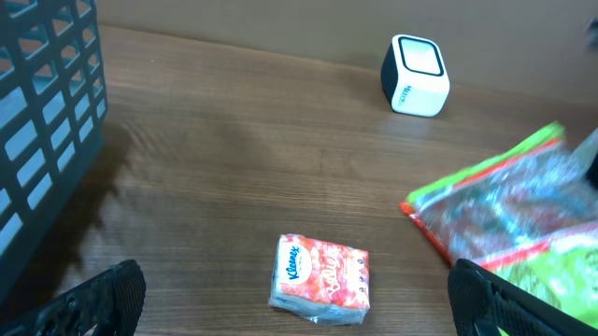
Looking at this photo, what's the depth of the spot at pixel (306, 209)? around 0.308 m
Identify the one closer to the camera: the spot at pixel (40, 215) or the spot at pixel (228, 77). the spot at pixel (40, 215)
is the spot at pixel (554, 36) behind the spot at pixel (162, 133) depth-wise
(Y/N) Y
